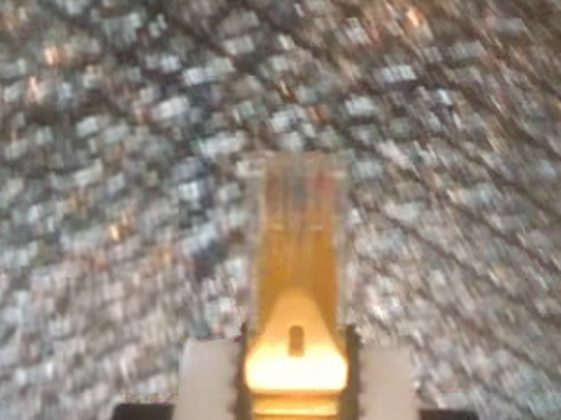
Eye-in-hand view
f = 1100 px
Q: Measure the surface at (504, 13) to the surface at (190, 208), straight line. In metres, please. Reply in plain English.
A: They're about 0.064 m apart.
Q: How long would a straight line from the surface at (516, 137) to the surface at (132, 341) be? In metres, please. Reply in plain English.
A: Roughly 0.079 m.
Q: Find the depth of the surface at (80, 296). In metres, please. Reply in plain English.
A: Looks like 0.198 m.
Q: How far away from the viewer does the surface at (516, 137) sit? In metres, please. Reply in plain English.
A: Approximately 0.197 m.
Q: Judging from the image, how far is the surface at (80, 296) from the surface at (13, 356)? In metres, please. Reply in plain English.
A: approx 0.016 m
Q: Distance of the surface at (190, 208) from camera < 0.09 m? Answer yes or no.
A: no
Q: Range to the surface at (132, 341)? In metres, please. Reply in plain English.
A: Depth: 0.204 m.
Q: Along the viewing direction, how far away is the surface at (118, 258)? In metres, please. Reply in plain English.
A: About 0.197 m from the camera.
